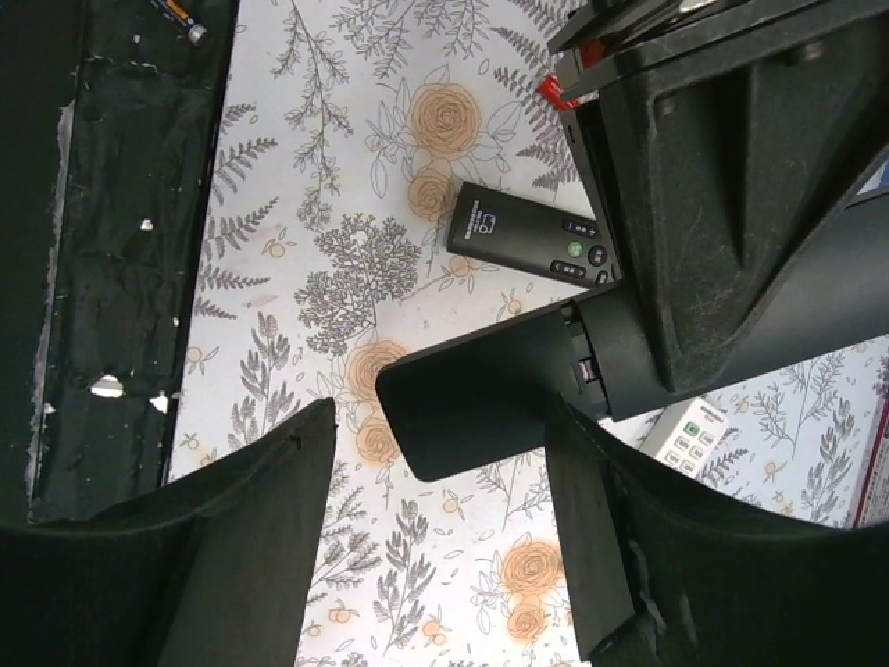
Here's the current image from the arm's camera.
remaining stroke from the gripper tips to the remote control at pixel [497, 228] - 16.0 cm
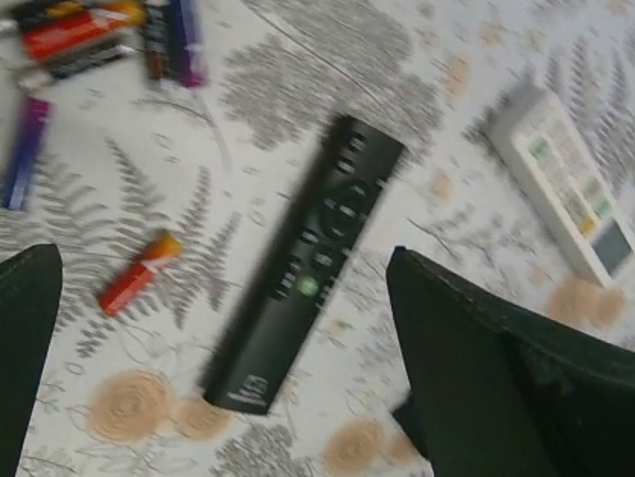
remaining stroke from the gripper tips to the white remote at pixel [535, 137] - 13.2 cm
